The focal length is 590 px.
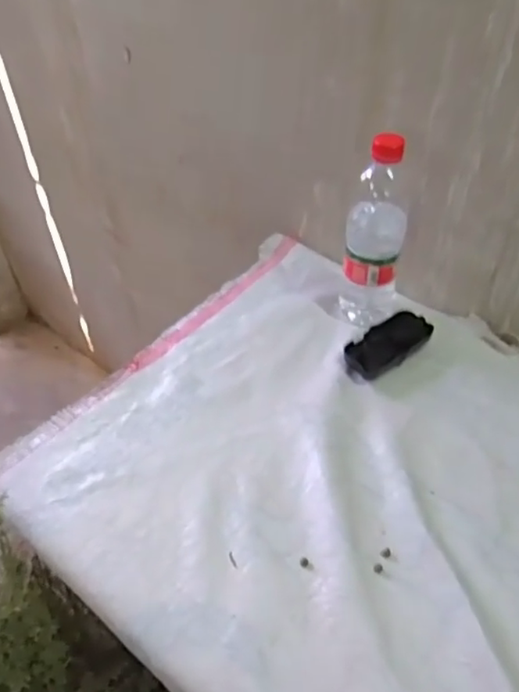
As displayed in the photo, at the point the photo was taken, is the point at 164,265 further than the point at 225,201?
Yes

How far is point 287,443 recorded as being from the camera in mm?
590

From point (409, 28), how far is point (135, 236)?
71.3cm

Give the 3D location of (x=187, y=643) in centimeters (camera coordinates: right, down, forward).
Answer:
(-5.7, 23.7, 45.8)

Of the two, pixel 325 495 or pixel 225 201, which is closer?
pixel 325 495

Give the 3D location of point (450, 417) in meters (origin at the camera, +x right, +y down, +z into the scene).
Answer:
(0.205, 0.077, 0.622)

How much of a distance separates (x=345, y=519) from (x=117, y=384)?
29.0cm

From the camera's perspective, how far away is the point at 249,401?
635 millimetres

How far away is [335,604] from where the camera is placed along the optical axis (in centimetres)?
47.4

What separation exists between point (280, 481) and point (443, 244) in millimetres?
345

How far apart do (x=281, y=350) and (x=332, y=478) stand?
18.8 centimetres

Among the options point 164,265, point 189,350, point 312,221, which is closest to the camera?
point 189,350

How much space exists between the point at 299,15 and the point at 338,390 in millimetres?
403

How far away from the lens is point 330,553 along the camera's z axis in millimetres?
507

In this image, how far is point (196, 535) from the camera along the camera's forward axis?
1.718 feet

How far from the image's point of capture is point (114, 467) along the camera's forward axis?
57.7 centimetres

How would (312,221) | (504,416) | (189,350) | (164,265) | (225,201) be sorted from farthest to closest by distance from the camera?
(164,265) > (225,201) > (312,221) > (189,350) > (504,416)

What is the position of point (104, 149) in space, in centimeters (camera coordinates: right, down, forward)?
(-27.0, -34.1, 104.8)

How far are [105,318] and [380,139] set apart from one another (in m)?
1.051

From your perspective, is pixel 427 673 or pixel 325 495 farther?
pixel 325 495

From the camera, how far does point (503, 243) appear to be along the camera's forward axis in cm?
64.0

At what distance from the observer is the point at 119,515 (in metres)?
0.540

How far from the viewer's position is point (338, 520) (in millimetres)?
527
